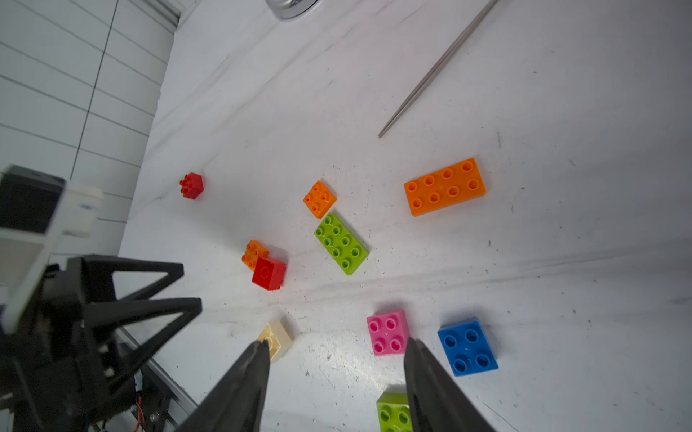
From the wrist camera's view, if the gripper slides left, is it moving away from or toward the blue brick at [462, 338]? away from
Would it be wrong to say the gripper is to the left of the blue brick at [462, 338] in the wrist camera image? no
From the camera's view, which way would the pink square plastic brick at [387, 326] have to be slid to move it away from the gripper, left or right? right
